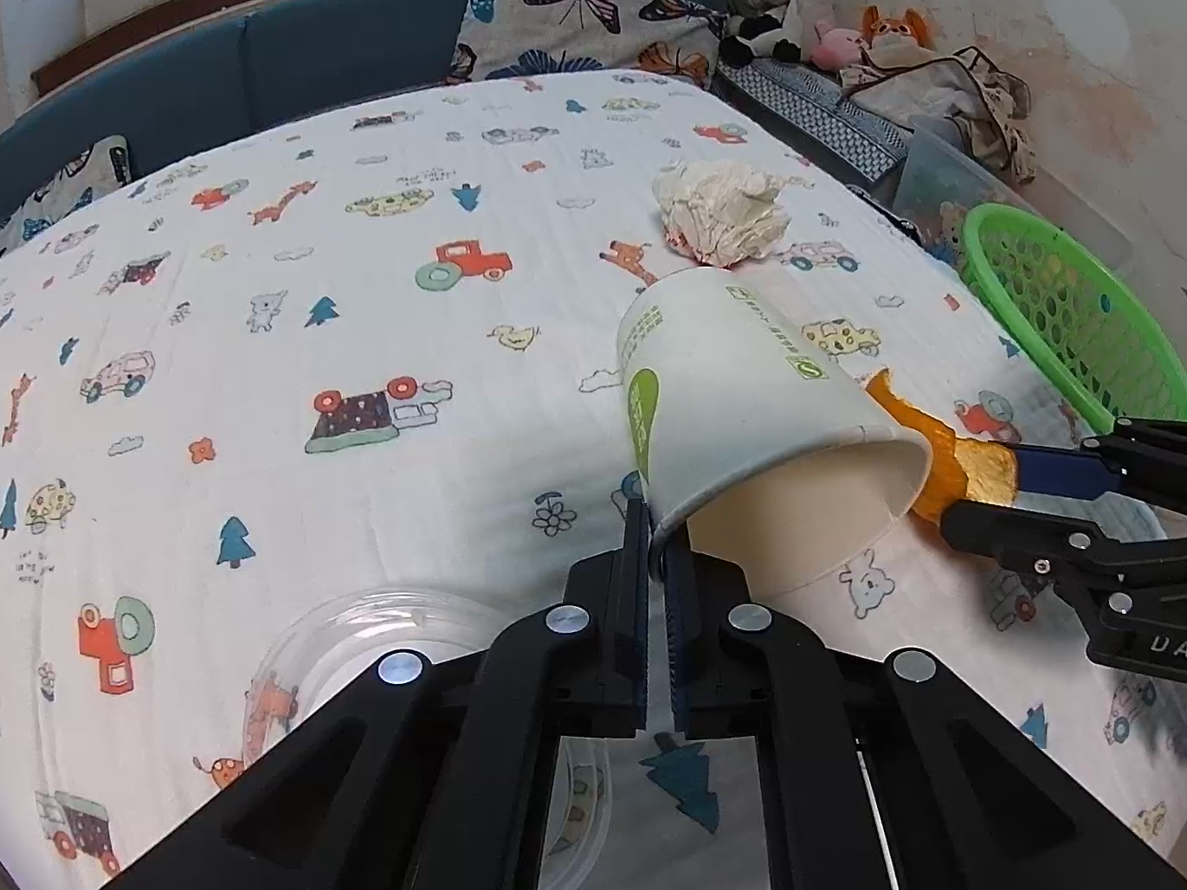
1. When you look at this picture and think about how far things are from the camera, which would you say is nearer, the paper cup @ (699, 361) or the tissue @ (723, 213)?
paper cup
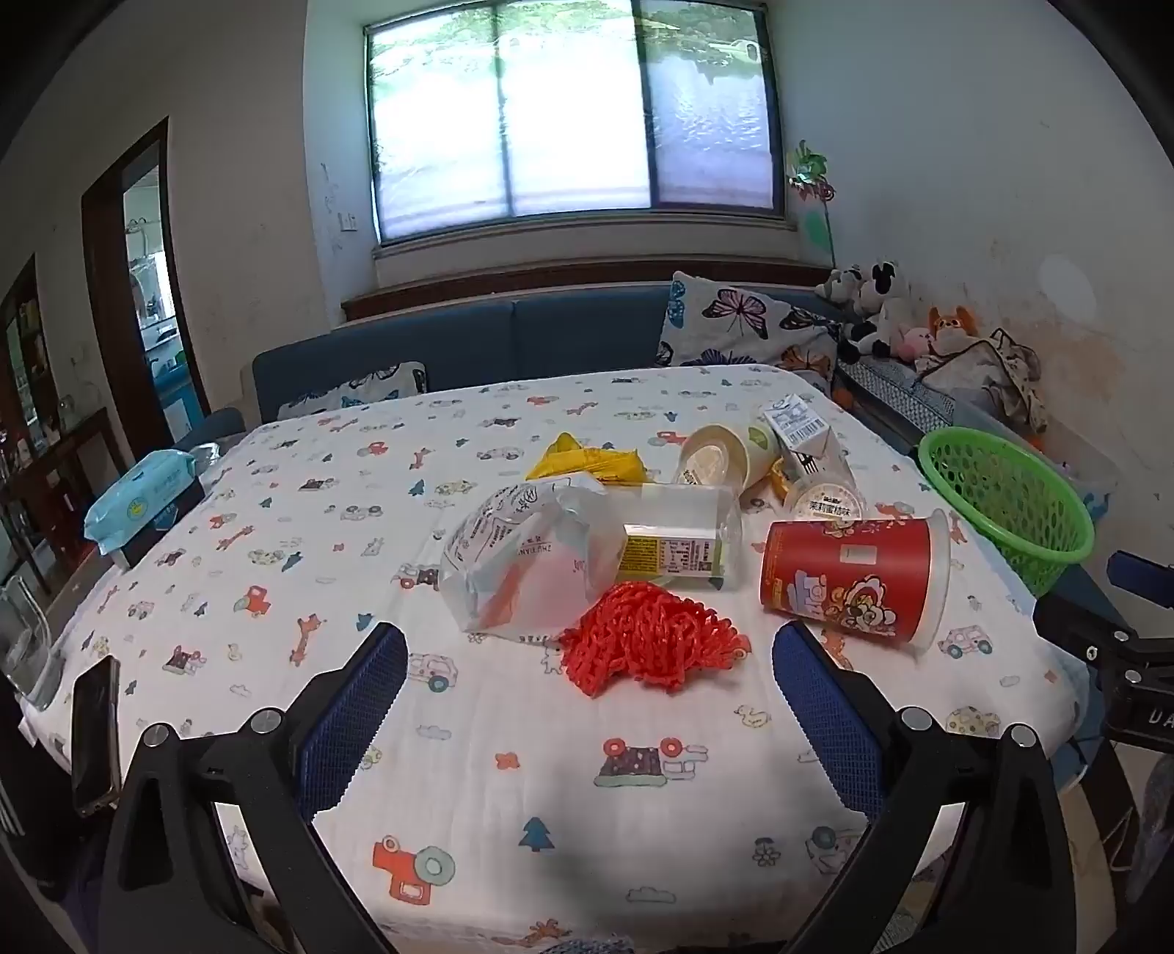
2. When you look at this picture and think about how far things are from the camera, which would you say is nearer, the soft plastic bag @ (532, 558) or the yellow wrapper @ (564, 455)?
soft plastic bag
